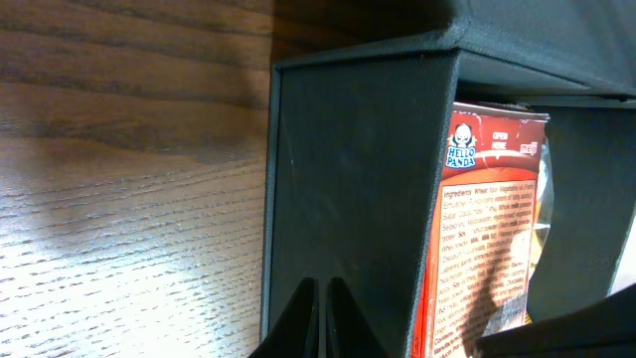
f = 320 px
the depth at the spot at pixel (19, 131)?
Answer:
9.2 cm
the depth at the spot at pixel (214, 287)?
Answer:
13.7 cm
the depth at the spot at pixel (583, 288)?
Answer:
20.5 cm
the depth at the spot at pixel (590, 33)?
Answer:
9.8 cm
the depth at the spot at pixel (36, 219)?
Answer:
9.8 cm
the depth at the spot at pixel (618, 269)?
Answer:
19.2 cm
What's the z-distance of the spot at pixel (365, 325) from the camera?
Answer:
6.5 cm
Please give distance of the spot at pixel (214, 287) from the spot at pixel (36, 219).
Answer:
6.7 cm
